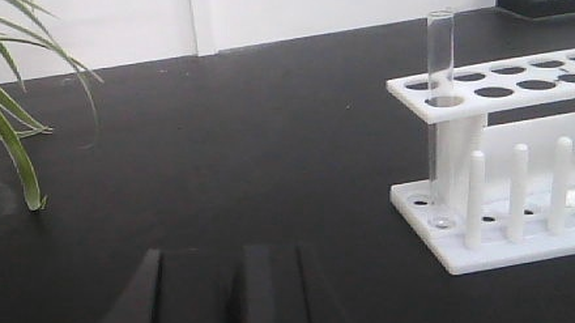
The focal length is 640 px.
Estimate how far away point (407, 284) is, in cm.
39.1
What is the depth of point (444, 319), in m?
0.358
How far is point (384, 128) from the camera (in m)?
0.605
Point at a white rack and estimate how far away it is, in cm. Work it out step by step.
Position in the image: (558, 185)
Endpoints: (512, 59), (545, 258)
Size in pixels = sqrt((545 - 512)^2 + (258 - 59)^2) = 202 px
Actual size ≈ 14.0 cm
Distance from the camera = focal length * actual size / size in pixels = 640 * 14.0 / 202 = 44.4 cm
